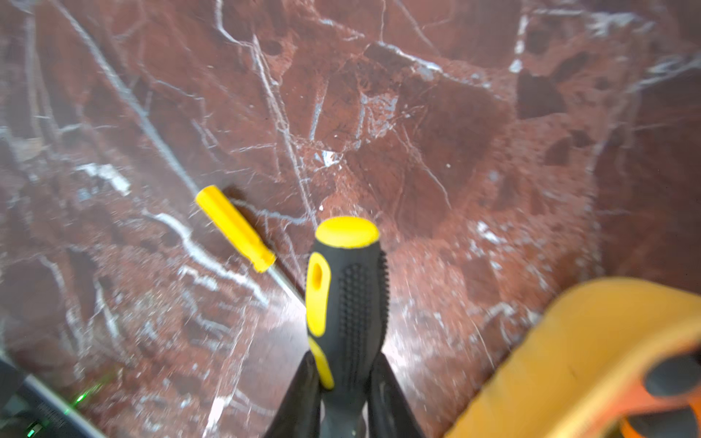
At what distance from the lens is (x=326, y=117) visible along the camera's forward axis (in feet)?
0.544

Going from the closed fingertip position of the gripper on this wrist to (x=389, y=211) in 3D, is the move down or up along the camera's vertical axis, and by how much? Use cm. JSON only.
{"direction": "up", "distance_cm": 5.6}

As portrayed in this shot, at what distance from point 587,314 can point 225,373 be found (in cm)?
25.3

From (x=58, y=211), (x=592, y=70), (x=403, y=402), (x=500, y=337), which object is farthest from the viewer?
(x=58, y=211)

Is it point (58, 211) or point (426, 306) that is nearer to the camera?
point (426, 306)

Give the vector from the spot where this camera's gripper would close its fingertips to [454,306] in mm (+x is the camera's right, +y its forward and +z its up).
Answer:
(75, 73, -4)

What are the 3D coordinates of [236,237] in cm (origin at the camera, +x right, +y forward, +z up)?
(-7.4, 17.1, -1.1)

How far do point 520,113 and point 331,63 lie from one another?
119 mm

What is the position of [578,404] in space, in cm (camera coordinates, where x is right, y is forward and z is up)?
(9.7, 10.1, -7.1)

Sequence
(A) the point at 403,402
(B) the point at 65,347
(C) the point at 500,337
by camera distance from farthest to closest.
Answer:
(B) the point at 65,347 → (C) the point at 500,337 → (A) the point at 403,402

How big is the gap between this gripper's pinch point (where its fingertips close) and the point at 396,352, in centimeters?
10.2

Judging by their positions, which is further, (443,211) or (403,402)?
(443,211)

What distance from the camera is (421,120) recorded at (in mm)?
155

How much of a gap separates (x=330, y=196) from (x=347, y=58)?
84 millimetres

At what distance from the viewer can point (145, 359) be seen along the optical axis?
0.740ft

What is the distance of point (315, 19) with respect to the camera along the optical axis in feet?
0.520

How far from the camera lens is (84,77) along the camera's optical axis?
0.642 feet

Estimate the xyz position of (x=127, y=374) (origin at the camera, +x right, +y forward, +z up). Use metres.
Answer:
(-0.203, 0.232, -0.136)

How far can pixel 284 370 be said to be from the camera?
200 millimetres

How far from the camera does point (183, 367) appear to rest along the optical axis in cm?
21.9

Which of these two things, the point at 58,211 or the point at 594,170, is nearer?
the point at 594,170

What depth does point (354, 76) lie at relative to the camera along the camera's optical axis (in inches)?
6.25

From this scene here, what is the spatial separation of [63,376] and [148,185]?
8.70 inches

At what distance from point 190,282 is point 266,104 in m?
0.147

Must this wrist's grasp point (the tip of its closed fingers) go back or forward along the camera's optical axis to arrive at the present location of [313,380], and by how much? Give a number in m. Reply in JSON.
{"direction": "back", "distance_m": 0.019}

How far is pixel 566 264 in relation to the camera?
15.2cm

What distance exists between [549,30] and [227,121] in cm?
20.6
